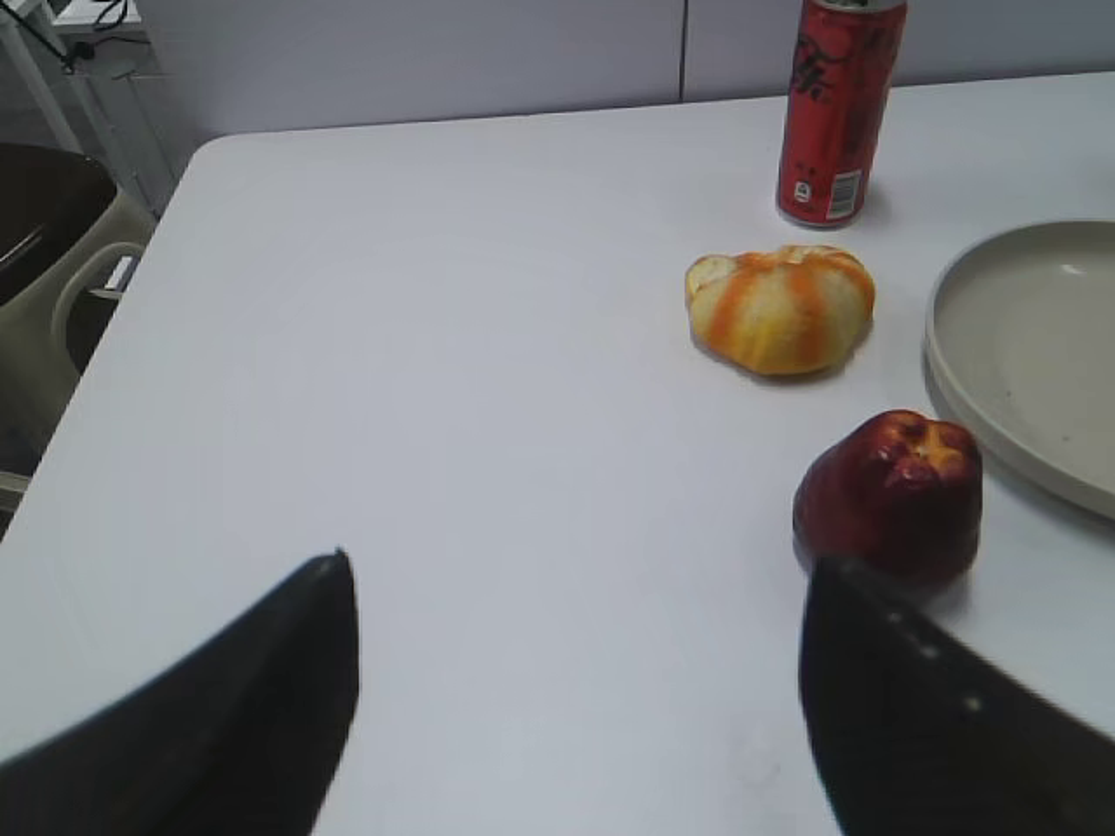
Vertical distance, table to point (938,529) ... 51 mm
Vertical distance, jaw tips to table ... 222 mm
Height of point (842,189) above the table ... 29 mm
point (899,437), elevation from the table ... 71 mm
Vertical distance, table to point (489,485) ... 0 mm
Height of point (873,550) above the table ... 38 mm
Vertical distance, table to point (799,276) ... 45 mm
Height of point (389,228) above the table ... 0 mm
